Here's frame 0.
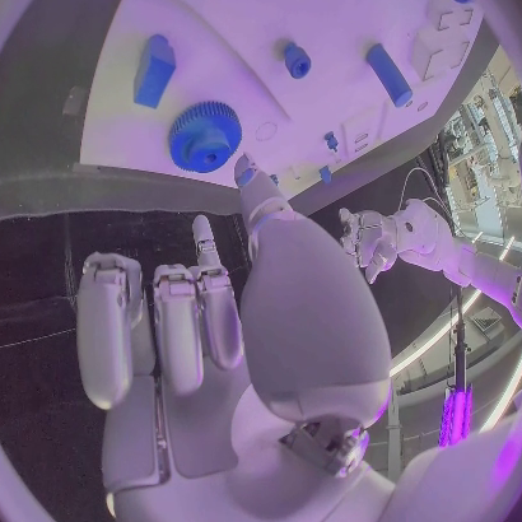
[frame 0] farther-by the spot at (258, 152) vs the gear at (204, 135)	77 mm
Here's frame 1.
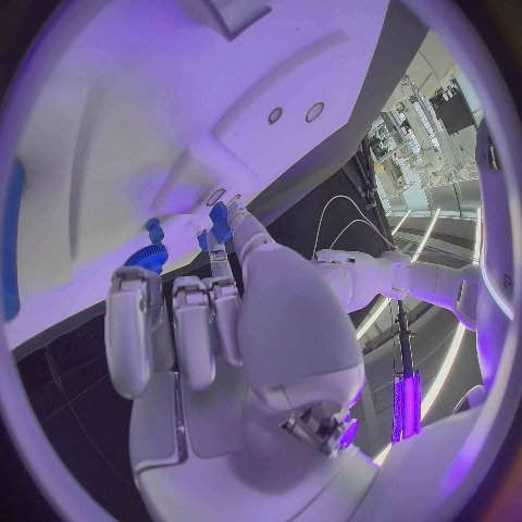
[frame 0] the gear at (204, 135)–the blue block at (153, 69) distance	61 mm
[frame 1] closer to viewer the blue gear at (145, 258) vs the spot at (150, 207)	the spot at (150, 207)
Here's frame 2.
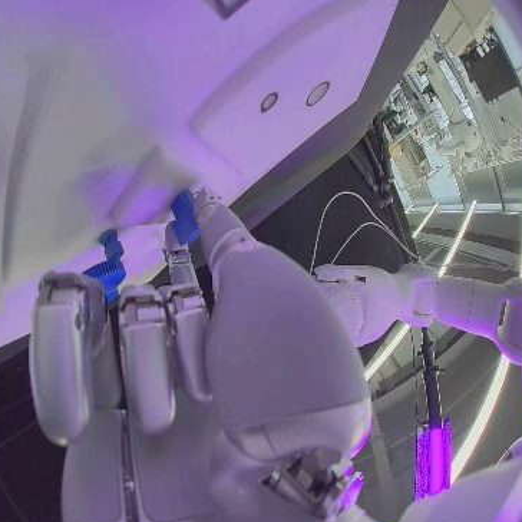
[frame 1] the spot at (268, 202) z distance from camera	332 mm
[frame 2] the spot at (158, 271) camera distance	290 mm
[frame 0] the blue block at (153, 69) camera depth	42 mm
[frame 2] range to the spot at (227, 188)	183 mm
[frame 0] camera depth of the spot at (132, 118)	77 mm
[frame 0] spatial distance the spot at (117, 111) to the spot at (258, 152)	144 mm
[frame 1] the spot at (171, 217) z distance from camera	131 mm
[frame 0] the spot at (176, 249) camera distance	710 mm
